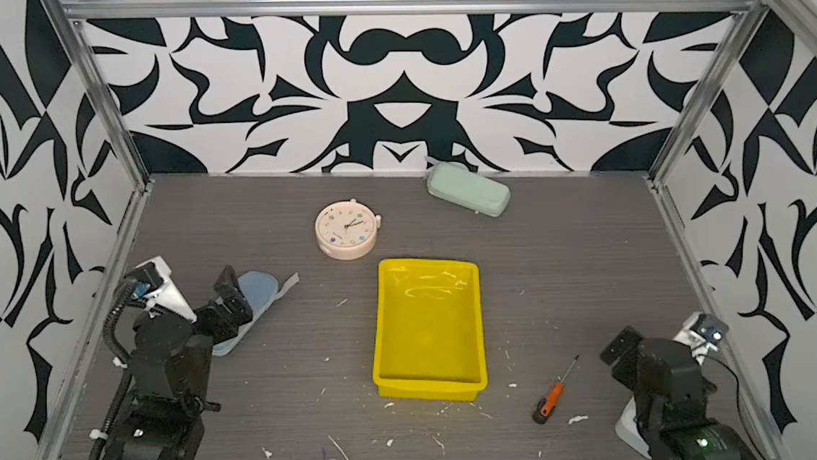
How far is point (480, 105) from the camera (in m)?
1.15
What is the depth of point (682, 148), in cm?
118.6
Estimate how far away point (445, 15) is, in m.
0.99
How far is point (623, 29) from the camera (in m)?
1.02
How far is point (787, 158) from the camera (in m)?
0.89
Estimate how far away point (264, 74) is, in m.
1.09
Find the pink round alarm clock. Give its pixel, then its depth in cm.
(347, 230), 110.2 cm
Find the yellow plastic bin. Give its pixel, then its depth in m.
(429, 333), 0.994 m
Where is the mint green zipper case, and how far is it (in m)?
(488, 196), 1.174 m
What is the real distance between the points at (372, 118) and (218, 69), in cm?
32.4
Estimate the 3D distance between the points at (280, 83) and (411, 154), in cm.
33.0
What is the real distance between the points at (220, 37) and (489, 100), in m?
0.55
